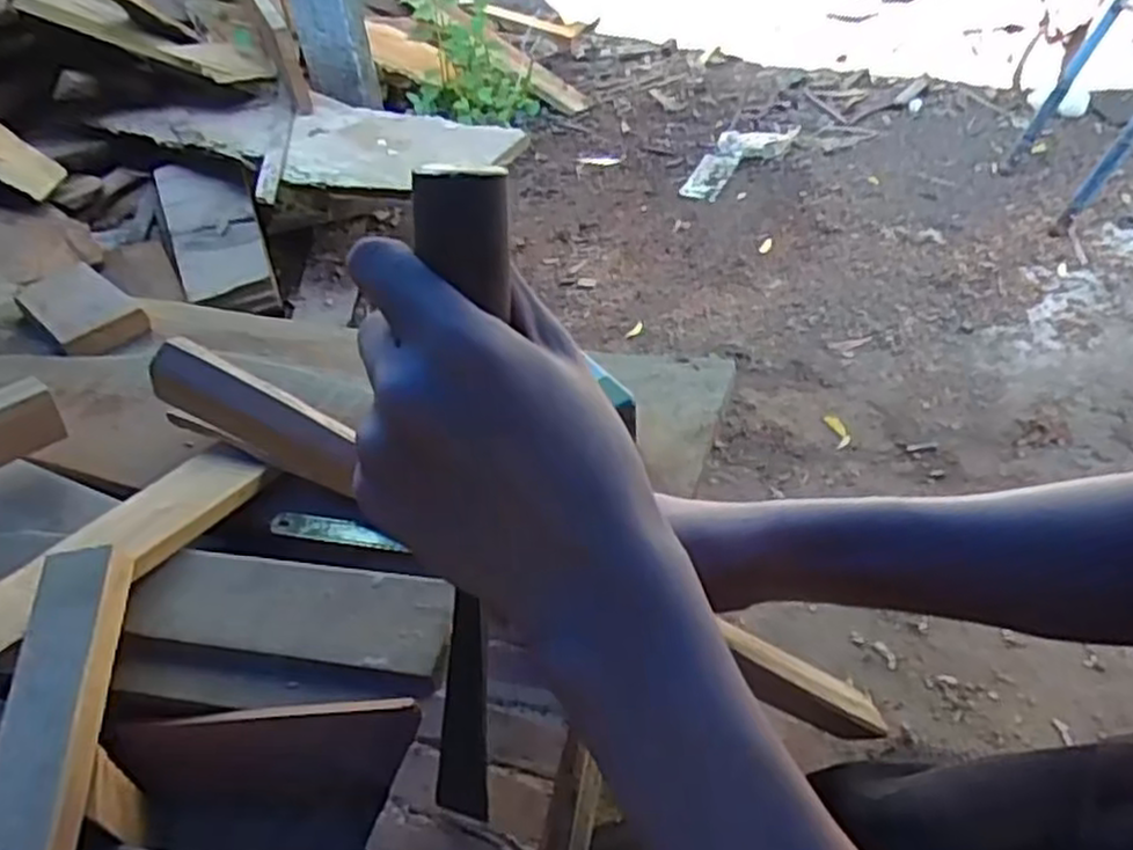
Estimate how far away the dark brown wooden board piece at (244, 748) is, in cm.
45.0
